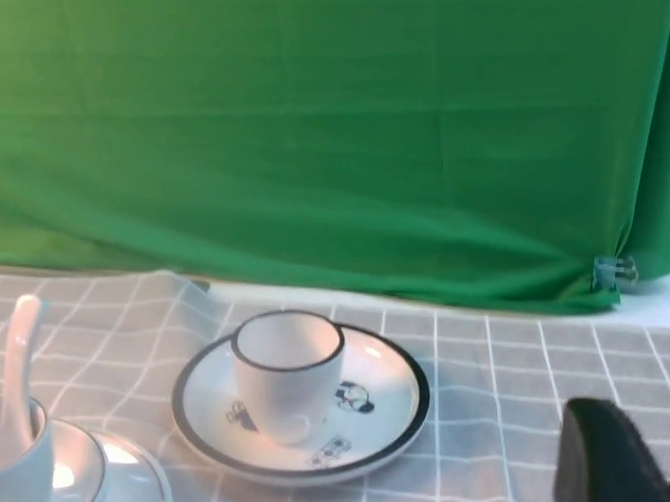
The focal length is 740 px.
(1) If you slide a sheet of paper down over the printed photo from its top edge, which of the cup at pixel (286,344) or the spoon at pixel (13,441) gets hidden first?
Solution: the cup
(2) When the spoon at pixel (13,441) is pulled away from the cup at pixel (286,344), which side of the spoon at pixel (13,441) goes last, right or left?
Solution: right
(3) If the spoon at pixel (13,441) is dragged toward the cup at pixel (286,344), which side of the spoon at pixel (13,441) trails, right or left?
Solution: left
